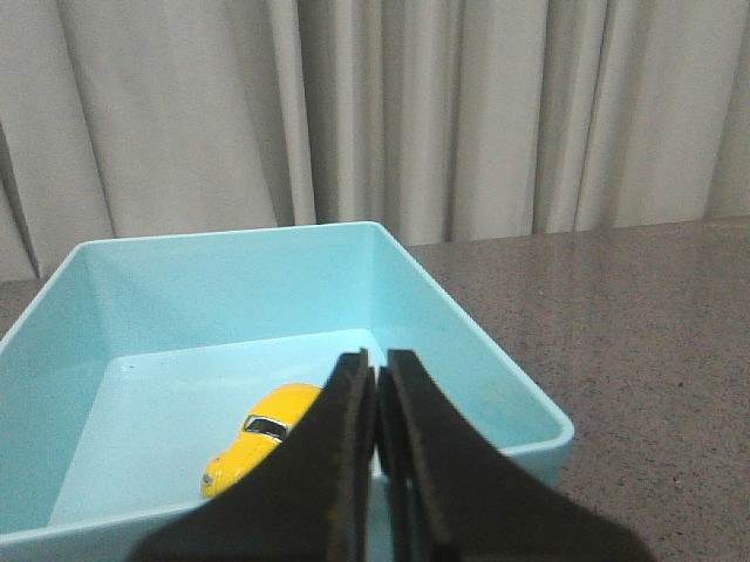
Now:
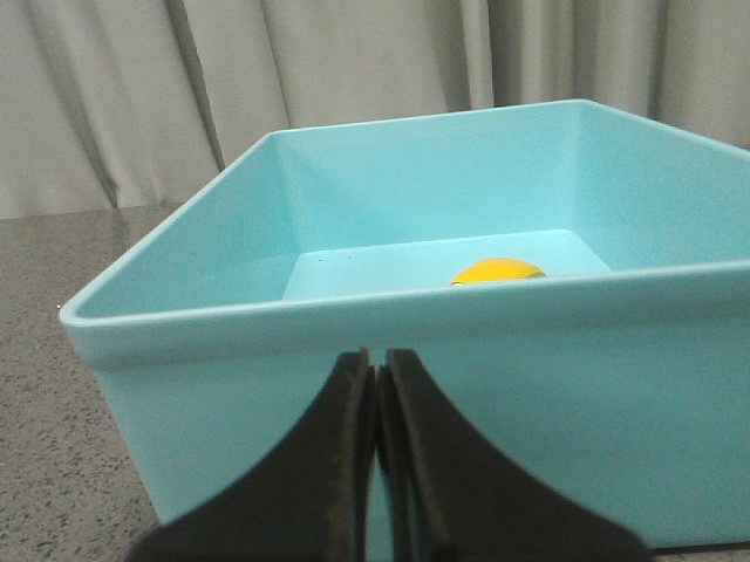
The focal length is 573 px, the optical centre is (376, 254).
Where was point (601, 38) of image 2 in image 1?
[404, 142]
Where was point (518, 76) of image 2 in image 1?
[334, 170]
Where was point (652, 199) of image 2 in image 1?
[417, 330]
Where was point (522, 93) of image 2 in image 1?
[337, 184]
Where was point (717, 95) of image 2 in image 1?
[496, 194]
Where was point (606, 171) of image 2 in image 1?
[390, 292]
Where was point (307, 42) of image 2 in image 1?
[127, 128]
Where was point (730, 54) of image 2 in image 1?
[505, 163]
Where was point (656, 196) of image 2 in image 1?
[420, 328]
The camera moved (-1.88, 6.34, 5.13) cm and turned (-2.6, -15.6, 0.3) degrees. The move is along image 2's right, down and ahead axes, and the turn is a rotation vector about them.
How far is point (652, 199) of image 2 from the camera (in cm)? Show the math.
Match in image 1: (417, 330)
Lens distortion: small
Without the rotation = (417, 330) rotated by (2.6, 15.6, -0.3) degrees = (581, 307)
Shift in y = 307 - 199 = 108 px
Pixels from centre = 307 - 254 = 53 px
Depth = (focal length * move down - pixels from centre * move ahead) / shift = (573 * 6.34 - 53 * 5.13) / 108 = (3632.82 - 271.89) / 108 = 3360.93 / 108 = 31.1 cm
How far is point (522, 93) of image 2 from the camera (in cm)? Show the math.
Match in image 1: (337, 184)
Lens distortion: small
Without the rotation = (337, 184) rotated by (2.6, 15.6, -0.3) degrees = (495, 155)
Shift in y = 155 - 93 = 62 px
Pixels from centre = 155 - 254 = -99 px
Depth = (focal length * move down - pixels from centre * move ahead) / shift = (573 * 6.34 - (-99) * 5.13) / 62 = (3632.82 - (-507.87)) / 62 = 4140.69 / 62 = 66.8 cm
